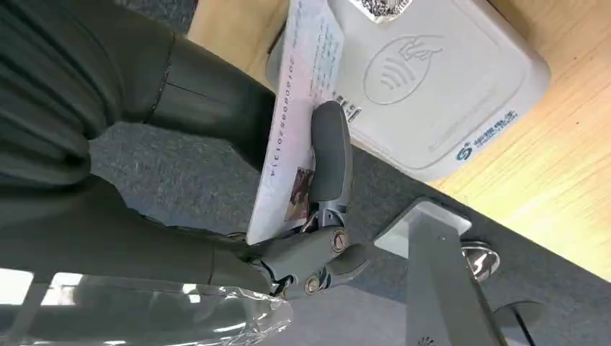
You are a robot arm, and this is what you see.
Question: Range to the point at (449, 237), in m? A rough figure will do. Number only.
Answer: 1.3

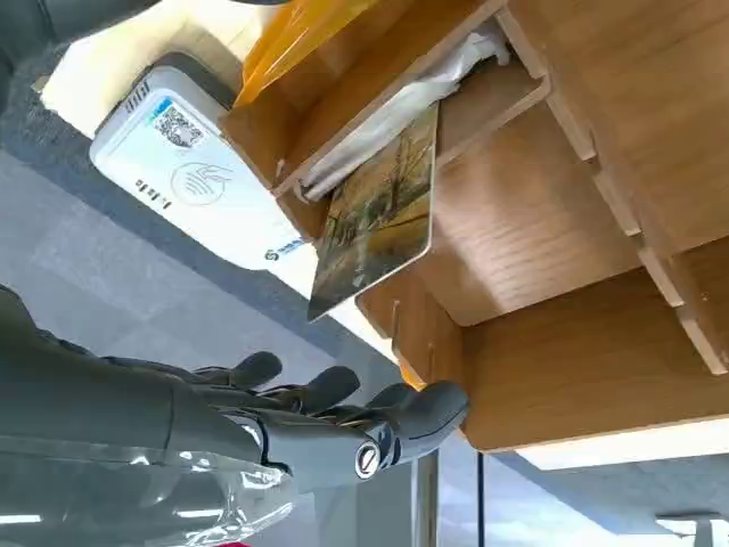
Question: Range to the point at (335, 73), in m? A rough figure will do. Number only.
Answer: 0.2

